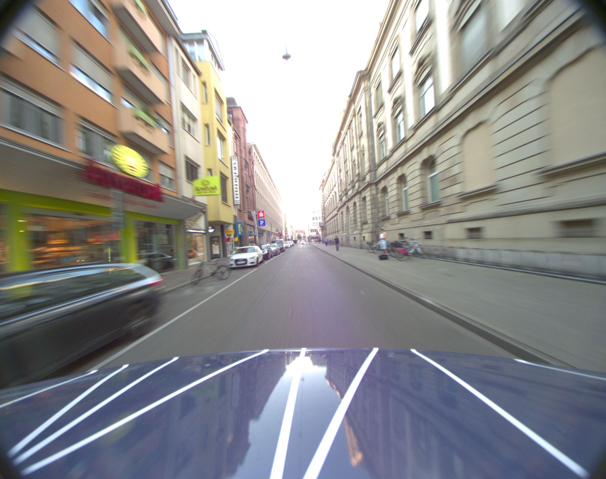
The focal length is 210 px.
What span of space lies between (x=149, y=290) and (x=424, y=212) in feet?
46.1

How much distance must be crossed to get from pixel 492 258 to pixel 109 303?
1142 cm

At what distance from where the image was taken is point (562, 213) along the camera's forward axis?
5905 millimetres

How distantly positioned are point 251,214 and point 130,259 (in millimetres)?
20824

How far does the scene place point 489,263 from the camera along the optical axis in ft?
27.3

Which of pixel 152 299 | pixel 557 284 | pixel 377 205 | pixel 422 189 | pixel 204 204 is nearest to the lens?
pixel 152 299

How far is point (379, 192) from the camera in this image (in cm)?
2042

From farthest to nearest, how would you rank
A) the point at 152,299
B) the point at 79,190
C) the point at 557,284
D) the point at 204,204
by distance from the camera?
the point at 204,204
the point at 79,190
the point at 557,284
the point at 152,299

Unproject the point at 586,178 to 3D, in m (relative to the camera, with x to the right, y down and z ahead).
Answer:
(7.43, -1.66, 5.60)

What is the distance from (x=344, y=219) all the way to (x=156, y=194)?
27.7 metres

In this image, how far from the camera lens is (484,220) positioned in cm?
848

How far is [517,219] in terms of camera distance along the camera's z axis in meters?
7.17

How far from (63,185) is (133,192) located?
1.77 m

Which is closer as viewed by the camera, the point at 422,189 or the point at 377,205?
the point at 422,189

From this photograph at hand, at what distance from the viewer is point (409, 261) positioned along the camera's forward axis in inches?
457

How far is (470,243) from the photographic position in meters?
9.23

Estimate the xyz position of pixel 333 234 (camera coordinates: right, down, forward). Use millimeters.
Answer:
(7300, -1744, 53907)

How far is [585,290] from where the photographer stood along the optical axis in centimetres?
490

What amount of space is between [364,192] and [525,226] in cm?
1667

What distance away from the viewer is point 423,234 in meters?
12.9

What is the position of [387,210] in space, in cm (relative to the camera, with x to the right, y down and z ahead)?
(774, -294, 1977)

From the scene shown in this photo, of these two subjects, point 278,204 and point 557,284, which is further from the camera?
point 278,204

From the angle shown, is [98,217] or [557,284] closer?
[557,284]
